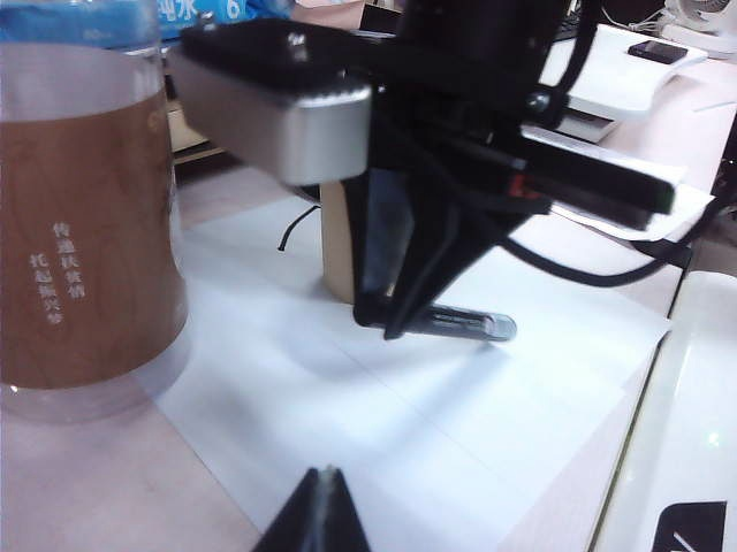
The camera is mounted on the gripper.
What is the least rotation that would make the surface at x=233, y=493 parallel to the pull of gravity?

~90°

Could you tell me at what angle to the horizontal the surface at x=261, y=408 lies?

~1°

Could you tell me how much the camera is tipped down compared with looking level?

~35°

